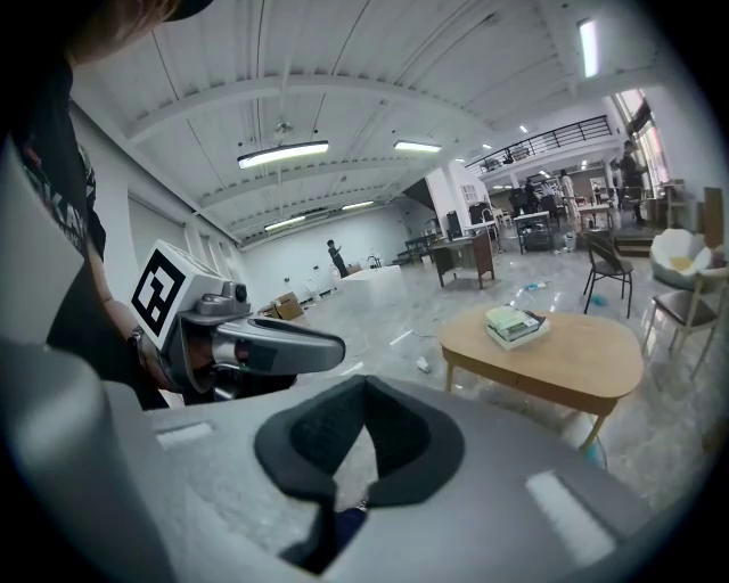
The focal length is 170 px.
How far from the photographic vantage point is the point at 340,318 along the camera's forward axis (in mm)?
3239

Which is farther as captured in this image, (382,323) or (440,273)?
(440,273)

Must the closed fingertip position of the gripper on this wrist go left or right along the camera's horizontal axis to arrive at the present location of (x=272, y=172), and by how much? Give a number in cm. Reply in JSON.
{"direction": "left", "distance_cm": 163.7}

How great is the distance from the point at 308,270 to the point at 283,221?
1580 millimetres

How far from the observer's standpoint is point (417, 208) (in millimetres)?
5265

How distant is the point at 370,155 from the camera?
3.080m

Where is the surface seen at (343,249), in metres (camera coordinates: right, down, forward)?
(-0.653, -1.217, 4.958)

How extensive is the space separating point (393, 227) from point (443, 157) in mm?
2459

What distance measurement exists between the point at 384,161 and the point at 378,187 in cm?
151.6

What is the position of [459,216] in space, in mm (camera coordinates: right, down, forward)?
(2560, -2027, 4138)

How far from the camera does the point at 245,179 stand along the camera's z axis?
89.26 inches

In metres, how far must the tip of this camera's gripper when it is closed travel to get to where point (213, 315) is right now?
0.125

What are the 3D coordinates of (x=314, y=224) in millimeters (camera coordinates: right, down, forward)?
(-1498, -1964, 4793)

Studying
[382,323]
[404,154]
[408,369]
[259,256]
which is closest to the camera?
[408,369]

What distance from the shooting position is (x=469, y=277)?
283.4 cm

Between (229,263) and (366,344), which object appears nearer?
(366,344)

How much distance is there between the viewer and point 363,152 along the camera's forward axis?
2.864m

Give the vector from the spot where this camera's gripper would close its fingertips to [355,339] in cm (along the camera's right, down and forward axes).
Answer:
(-12.0, 58.7, 209.8)

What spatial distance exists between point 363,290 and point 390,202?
3543mm

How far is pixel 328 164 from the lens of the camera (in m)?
2.907

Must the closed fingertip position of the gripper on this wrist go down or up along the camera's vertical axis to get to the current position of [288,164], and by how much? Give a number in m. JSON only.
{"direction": "up", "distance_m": 2.270}

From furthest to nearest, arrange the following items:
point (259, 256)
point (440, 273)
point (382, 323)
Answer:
point (259, 256), point (440, 273), point (382, 323)

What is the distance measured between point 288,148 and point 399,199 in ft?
13.668

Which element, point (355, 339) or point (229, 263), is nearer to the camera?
point (355, 339)

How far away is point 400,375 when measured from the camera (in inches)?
53.13

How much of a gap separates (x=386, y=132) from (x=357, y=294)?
10.048 ft

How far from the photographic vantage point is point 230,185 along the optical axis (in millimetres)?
2186
